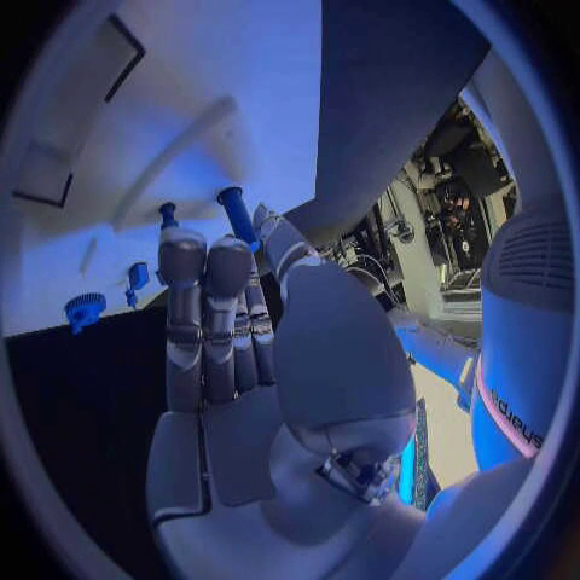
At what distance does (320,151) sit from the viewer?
0.429 ft

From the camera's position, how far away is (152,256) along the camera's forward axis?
13.8 cm

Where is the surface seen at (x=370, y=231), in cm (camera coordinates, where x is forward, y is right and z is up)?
(51.8, 29.9, 16.3)

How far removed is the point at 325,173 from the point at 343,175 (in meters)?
0.039

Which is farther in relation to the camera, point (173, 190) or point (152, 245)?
point (152, 245)

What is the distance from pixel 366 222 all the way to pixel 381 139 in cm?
40.7

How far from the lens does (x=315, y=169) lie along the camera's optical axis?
6.11 inches

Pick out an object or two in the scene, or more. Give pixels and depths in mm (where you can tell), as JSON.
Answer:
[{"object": "board", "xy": [183, 109]}, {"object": "gear", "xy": [86, 309]}, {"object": "blue peg", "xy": [236, 216], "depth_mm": 111}]

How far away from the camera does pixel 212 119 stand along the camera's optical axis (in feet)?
0.203

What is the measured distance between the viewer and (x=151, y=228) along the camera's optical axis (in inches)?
4.03

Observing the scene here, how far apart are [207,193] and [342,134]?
12.5cm

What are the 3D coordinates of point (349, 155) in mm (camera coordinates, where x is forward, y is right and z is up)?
(150, 71, 119)

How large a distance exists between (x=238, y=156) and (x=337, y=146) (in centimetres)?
9.9

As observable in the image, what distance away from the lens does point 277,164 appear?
0.123m

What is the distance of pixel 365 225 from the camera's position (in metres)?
0.512

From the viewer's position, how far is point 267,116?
0.078m

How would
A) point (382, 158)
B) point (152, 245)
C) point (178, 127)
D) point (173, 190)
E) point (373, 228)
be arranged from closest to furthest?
point (178, 127), point (173, 190), point (152, 245), point (382, 158), point (373, 228)

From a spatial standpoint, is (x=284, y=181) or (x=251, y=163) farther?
(x=284, y=181)
